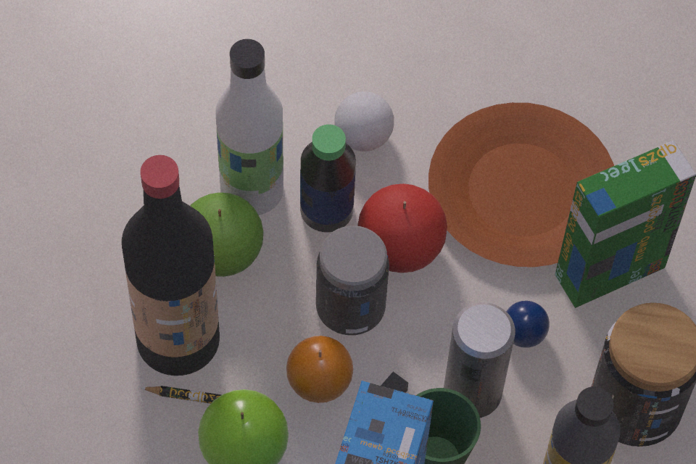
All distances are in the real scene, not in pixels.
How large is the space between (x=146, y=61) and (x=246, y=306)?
0.286 m

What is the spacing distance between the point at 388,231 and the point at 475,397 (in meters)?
0.173

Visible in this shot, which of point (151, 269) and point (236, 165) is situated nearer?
point (151, 269)

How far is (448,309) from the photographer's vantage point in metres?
1.920

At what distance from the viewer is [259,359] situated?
1.892 m

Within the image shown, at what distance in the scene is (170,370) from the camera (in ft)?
6.143

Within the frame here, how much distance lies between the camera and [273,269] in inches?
76.24

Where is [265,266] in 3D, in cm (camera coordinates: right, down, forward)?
(-7.6, 3.2, 193.8)

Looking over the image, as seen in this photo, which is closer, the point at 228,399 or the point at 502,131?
the point at 228,399

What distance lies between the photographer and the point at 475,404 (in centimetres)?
183.8

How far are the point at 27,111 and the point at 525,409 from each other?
1.842ft

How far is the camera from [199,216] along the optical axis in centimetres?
173.0

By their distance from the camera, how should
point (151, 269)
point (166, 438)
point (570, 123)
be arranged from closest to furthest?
point (151, 269)
point (166, 438)
point (570, 123)

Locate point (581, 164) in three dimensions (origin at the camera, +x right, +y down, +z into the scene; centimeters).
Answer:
(22.3, -6.5, 198.8)

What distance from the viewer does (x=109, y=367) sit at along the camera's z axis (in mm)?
1885

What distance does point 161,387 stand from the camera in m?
1.866

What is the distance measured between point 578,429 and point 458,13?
536mm
